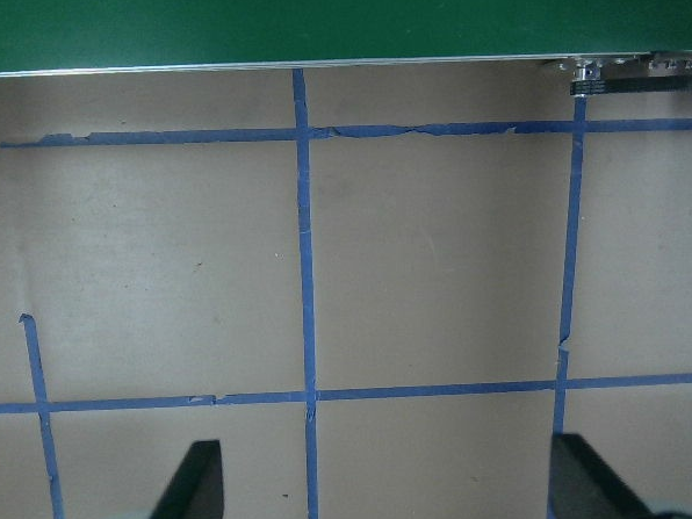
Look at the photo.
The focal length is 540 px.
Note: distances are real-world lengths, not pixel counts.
[request] How far would I have to move to get from point <28, 252> to point <582, 396> in a straight line? Roughly is fine.
[reply] roughly 52 cm
[request] Looking at this photo, would you say point <477, 59> is nearer to the camera than point <28, 252>? Yes or no?
[reply] yes
[request] Depth estimate for point <36, 360>, please. Roughly is fine.
[reply] roughly 48 cm
[request] quick q: point <374, 239> under 30 cm from the cam? Yes or no?
[reply] no
